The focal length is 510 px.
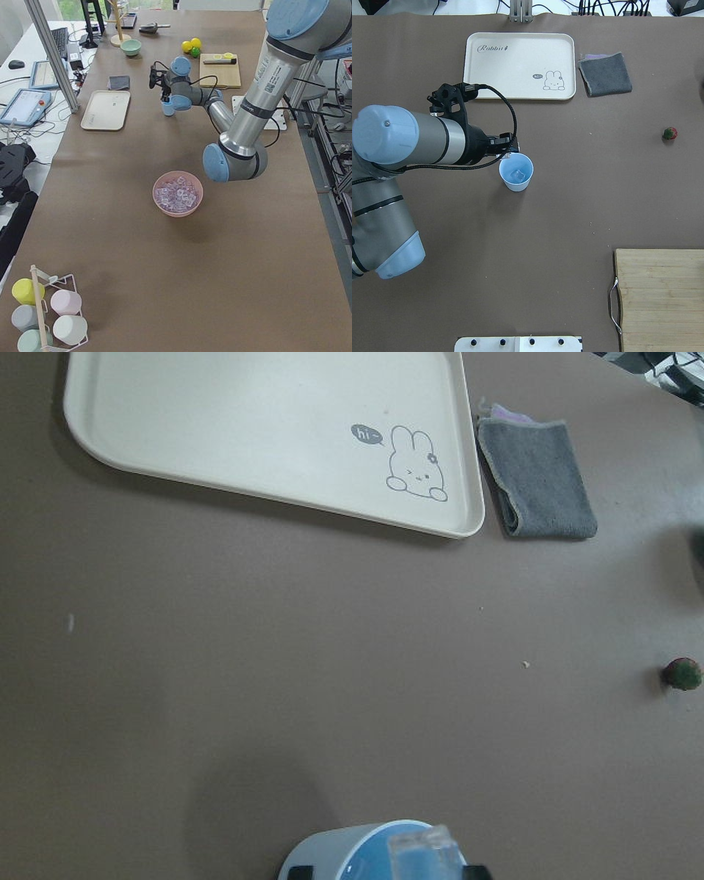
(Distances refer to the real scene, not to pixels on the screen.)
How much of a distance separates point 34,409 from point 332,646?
0.21 m

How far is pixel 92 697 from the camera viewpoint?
25.5cm

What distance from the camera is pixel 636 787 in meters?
0.44

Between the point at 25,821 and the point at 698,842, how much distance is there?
0.53 m

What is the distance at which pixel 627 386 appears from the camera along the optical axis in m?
0.65

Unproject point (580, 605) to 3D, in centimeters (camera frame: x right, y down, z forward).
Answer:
(21.0, -1.2, 47.1)

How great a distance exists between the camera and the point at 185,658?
0.926ft

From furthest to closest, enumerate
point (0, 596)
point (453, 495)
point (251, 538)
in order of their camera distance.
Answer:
point (453, 495) > point (251, 538) > point (0, 596)

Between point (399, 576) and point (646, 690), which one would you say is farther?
point (646, 690)

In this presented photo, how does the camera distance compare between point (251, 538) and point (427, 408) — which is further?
point (427, 408)

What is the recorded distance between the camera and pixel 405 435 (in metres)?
0.42

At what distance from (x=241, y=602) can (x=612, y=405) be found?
21.55 inches

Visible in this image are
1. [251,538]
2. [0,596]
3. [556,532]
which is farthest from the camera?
[556,532]

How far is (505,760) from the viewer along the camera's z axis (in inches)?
14.77

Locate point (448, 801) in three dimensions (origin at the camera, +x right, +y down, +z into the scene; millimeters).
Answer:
(64, 121, 340)

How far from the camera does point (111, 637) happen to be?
0.874 ft

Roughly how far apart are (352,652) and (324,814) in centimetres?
10.1

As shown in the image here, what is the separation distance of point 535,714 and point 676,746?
18.7 centimetres

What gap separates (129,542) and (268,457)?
112 millimetres

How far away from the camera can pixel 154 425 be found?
31.1cm

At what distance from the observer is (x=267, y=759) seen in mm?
289

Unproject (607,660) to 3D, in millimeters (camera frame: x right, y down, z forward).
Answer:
(234, 38, 469)

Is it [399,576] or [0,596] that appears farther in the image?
[399,576]
